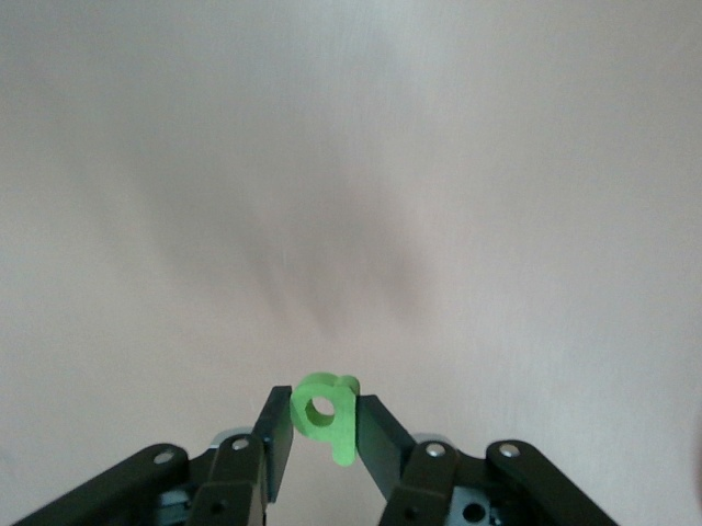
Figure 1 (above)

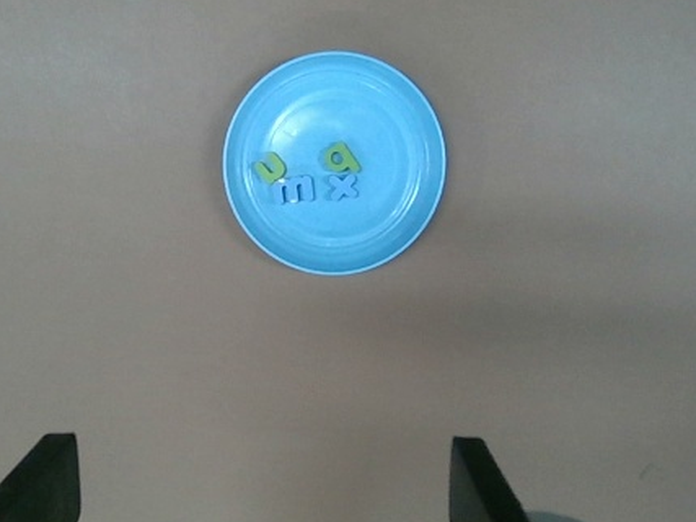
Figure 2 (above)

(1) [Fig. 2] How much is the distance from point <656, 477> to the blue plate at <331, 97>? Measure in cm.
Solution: 50.8
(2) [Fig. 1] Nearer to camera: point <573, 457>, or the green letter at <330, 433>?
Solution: green letter at <330, 433>
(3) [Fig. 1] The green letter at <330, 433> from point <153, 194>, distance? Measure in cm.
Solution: 16.8
